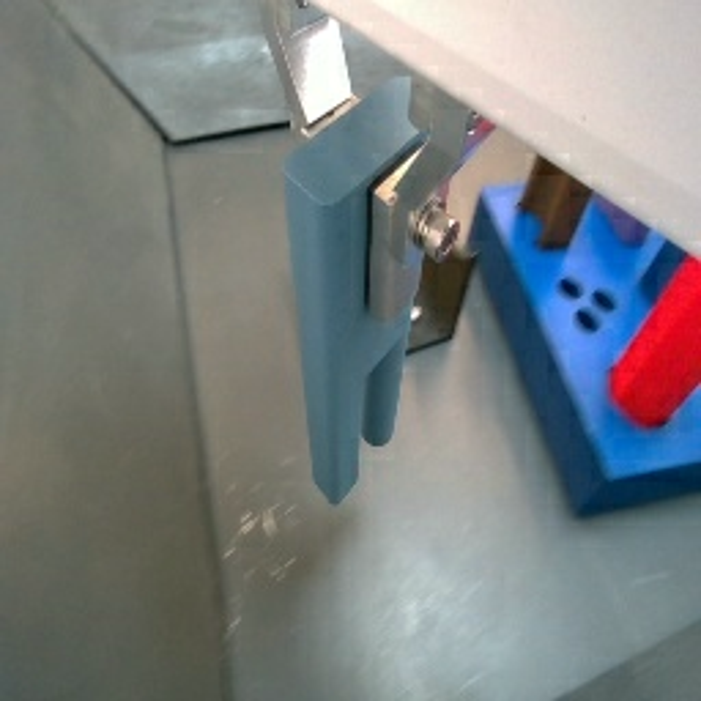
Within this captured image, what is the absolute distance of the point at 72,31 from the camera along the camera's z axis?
0.459 m

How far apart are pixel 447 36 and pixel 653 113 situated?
0.034 meters

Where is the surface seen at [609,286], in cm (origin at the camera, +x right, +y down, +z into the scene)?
(21.9, -4.0, 34.8)

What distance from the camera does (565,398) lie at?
305 millimetres

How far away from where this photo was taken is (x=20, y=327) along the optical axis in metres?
0.253

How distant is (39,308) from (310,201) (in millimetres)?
239

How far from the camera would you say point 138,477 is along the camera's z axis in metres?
0.261

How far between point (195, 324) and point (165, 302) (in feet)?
0.095

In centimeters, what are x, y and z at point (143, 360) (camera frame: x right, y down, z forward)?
(-14.5, 0.5, 31.0)

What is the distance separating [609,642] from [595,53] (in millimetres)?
299

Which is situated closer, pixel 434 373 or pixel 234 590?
pixel 234 590

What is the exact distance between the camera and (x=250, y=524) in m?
0.294

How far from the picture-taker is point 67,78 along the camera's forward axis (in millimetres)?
411

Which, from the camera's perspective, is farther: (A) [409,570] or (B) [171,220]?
(B) [171,220]

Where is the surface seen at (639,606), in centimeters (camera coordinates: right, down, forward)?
(19.6, 12.7, 27.9)

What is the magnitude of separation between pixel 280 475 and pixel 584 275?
0.276 meters

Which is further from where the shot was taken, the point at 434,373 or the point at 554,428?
the point at 434,373

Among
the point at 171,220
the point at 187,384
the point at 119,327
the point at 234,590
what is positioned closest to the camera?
the point at 234,590

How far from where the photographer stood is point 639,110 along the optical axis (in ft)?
0.200

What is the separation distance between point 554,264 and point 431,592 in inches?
8.90

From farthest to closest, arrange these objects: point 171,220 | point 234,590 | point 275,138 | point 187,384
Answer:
point 275,138 → point 171,220 → point 187,384 → point 234,590

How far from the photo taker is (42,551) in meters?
0.205

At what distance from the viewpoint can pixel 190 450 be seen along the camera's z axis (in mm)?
301
